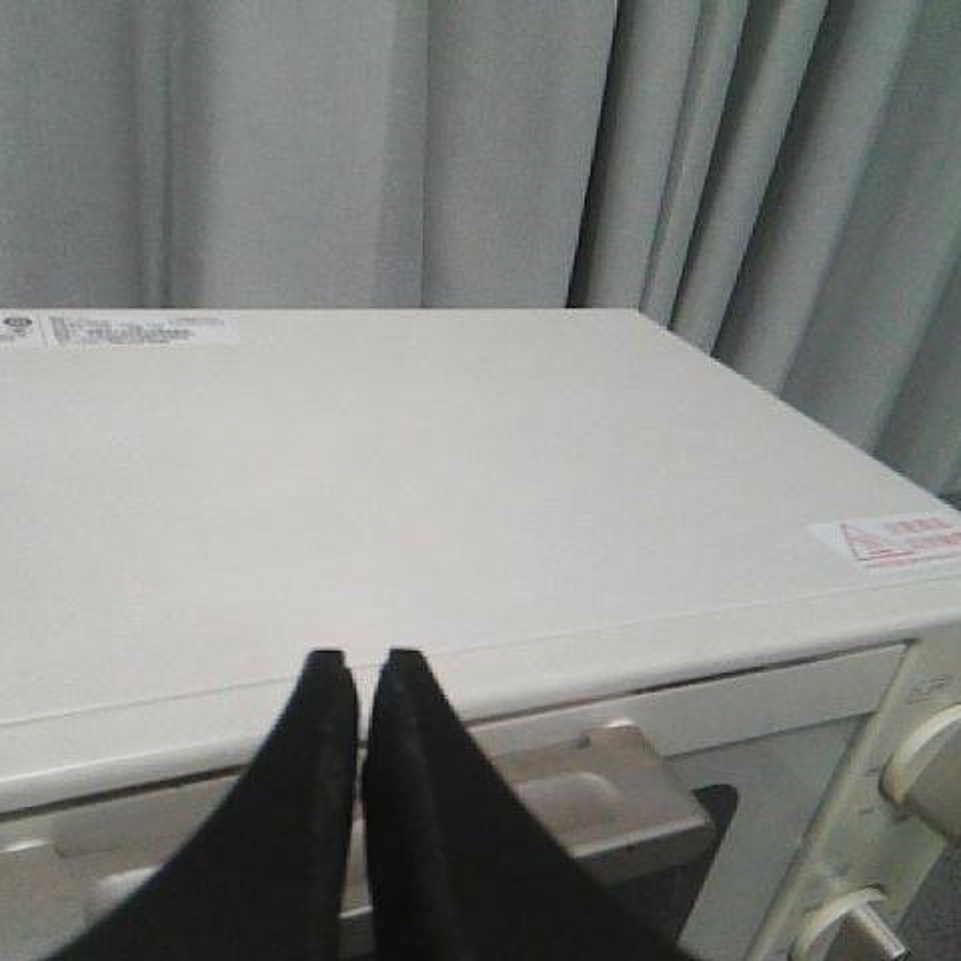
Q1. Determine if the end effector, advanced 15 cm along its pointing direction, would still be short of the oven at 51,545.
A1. no

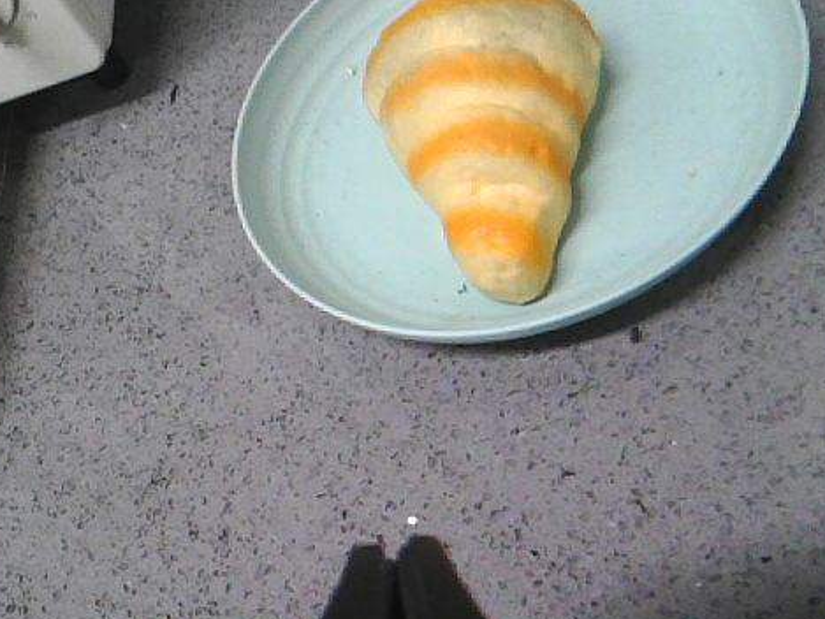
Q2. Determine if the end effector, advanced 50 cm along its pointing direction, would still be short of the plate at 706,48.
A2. no

